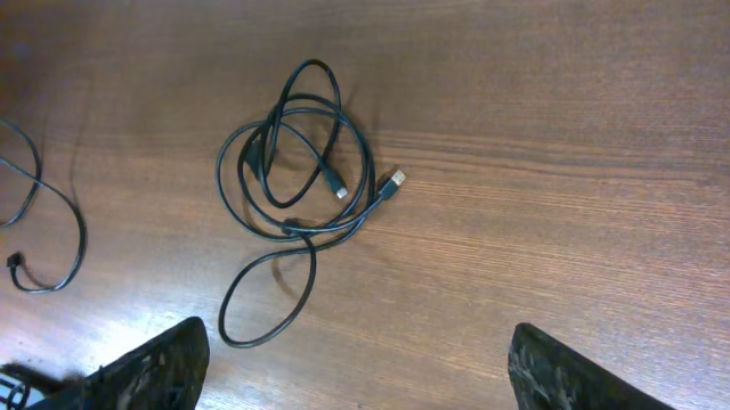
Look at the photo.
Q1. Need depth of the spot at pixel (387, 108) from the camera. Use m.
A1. I'd say 0.394 metres.

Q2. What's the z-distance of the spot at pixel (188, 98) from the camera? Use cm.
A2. It's 50.1 centimetres away.

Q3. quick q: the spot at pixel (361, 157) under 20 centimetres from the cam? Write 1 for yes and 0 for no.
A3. 0

